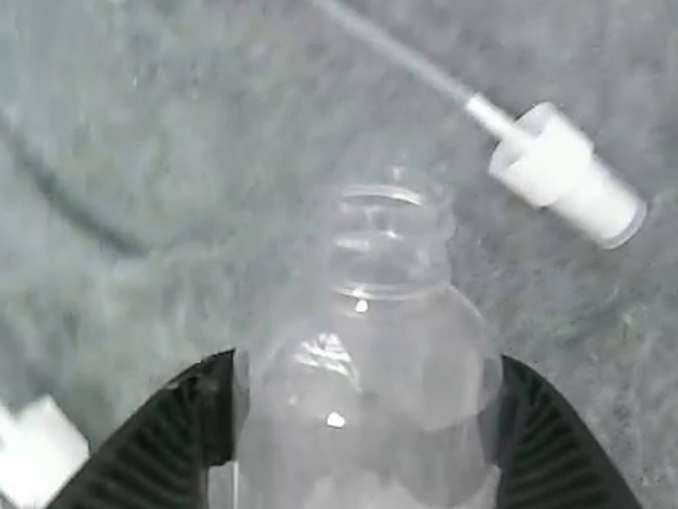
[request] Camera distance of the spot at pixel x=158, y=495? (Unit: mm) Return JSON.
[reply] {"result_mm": 97}
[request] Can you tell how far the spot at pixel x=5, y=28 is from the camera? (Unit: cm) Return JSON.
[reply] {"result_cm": 19.5}
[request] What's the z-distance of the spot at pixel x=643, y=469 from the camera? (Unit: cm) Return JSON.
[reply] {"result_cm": 22.7}
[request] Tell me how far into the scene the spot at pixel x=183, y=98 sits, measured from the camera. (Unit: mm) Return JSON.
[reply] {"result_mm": 202}
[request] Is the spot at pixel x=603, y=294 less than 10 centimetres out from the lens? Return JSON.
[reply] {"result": false}
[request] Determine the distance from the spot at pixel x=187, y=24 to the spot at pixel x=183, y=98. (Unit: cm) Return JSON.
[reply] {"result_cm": 2.0}
